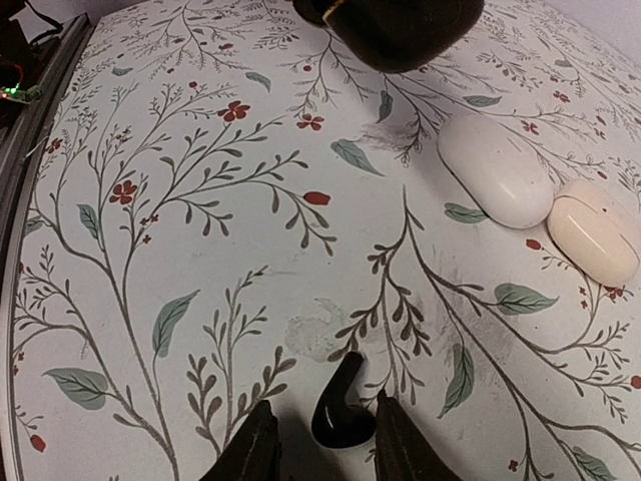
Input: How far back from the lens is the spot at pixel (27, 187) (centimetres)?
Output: 15.4 cm
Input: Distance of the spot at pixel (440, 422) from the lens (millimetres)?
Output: 96 mm
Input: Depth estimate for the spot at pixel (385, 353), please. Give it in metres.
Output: 0.110 m
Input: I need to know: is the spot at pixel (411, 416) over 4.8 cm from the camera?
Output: yes
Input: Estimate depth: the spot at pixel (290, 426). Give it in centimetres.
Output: 9.6 cm
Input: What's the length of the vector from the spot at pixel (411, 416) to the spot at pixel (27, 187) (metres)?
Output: 0.234 m
